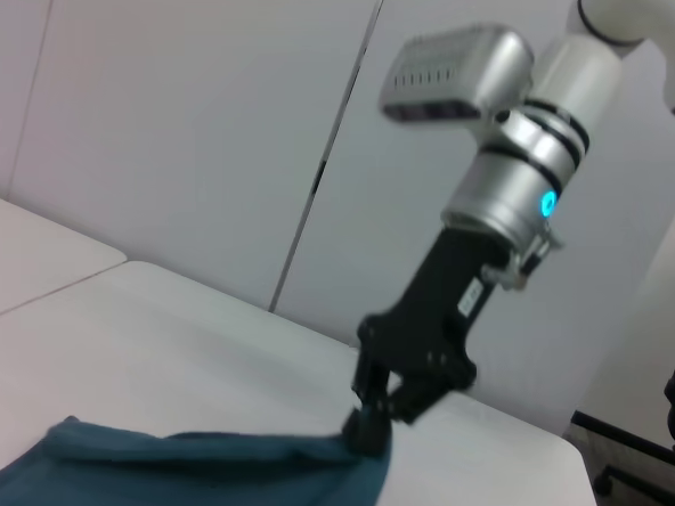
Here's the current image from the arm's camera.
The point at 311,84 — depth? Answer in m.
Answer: Maybe 0.811 m.
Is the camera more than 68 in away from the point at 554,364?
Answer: no
